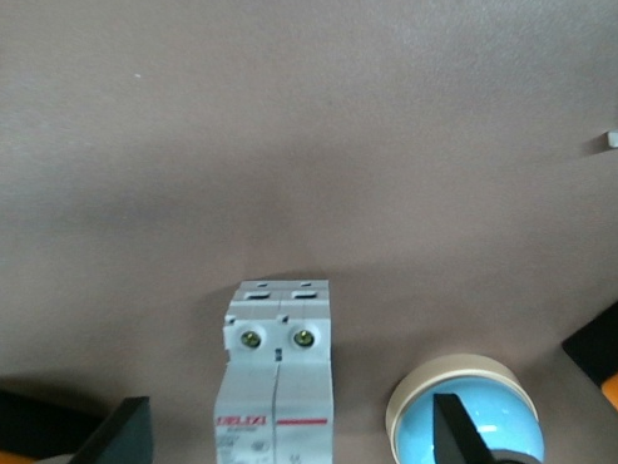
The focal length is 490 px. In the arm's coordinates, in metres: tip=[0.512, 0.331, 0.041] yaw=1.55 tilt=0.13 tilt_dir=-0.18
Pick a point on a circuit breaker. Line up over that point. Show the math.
Circuit breaker: pixel (275, 416)
Where the gripper would land: (292, 404)
Error right in the image ≈ -0.003 m
Error up in the image ≈ 0.008 m, ignoring height (the point only appears below the landing spot because of the viewpoint)
Image right, in the arm's axes = (cos(yaw), sin(yaw)) = (cos(1.55), sin(1.55)) = (0.021, 1.000)
Image up, in the arm's axes = (-sin(yaw), cos(yaw)) = (-1.000, 0.021)
Move = error right * image right + error up * image up = -0.003 * (0.021, 1.000) + 0.008 * (-1.000, 0.021) = (-0.008, -0.003) m
Goal = tip + move = (0.512, 0.331) + (-0.008, -0.003) = (0.504, 0.328) m
Distance to move = sqrt((-0.008)^2 + (-0.003)^2) = 0.009 m
Lined up before moving (within 0.02 m)? 0.009 < 0.02, so yes
